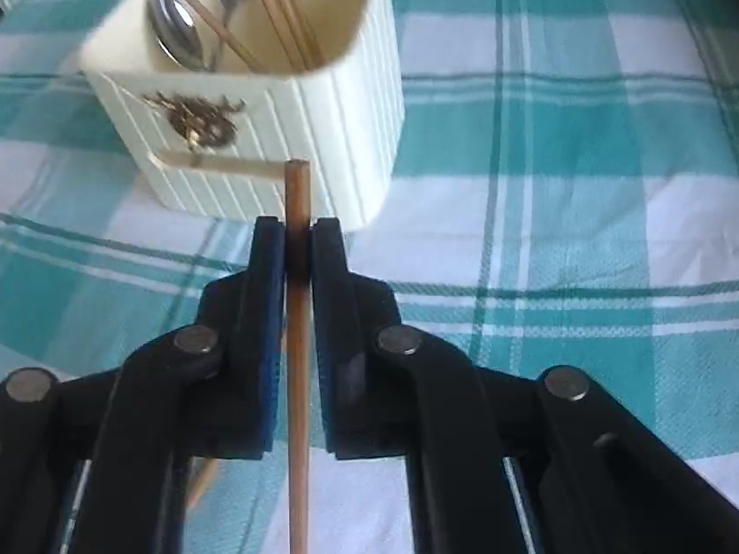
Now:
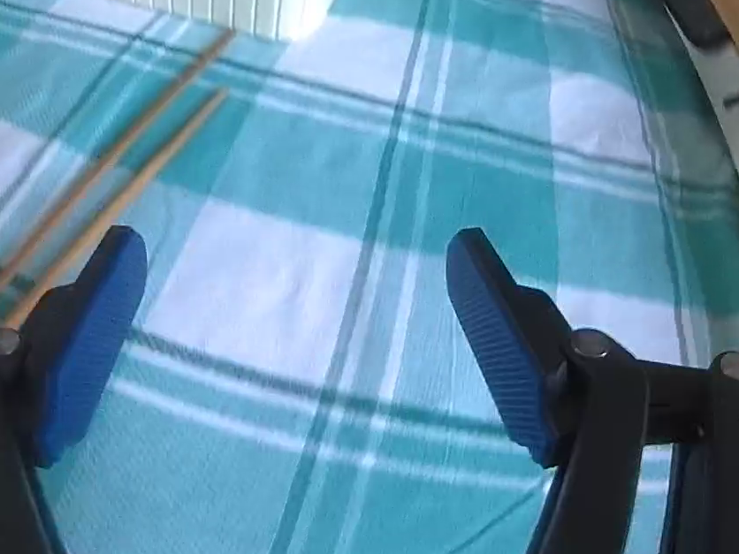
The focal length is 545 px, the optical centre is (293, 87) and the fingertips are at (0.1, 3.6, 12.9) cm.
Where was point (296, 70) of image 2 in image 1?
[366, 271]
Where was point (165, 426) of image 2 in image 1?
out of view
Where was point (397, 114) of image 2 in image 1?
[480, 302]
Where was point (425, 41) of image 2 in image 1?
[502, 187]
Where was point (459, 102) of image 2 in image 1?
[546, 265]
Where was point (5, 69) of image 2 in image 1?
[78, 316]
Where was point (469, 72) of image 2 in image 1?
[555, 219]
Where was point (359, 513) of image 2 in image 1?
out of view
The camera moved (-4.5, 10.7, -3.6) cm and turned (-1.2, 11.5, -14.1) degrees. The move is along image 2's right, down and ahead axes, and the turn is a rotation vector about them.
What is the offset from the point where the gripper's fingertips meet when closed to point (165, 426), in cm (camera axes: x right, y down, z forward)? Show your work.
In image 1: out of view, so can't triangulate
Estimated depth ≈ 17.2 cm
Right of the camera ≈ -4.8 cm
Down from the camera ≈ 12.7 cm
Offset = (right, down, depth) - fingertips = (-4.8, 12.7, 17.2) - (0.1, 3.6, 12.9) = (-4.9, 9.1, 4.3) cm
Would the fingertips close on that exact spot? no
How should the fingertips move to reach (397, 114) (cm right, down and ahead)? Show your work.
In image 1: (480, 302)
Lens distortion: too large to triangulate
Estimated depth ≈ 31.3 cm
Right of the camera = (x - centre x) × depth / focal length = (397 - 293) × 31.3 / 545 = 6.0 cm
Down from the camera = (y - centre y) × depth / focal length = (114 - 87) × 31.3 / 545 = 1.6 cm
Offset = (right, down, depth) - fingertips = (6.0, 1.6, 31.3) - (0.1, 3.6, 12.9) = (5.9, -2.0, 18.4) cm
Would the fingertips close on that exact spot? no
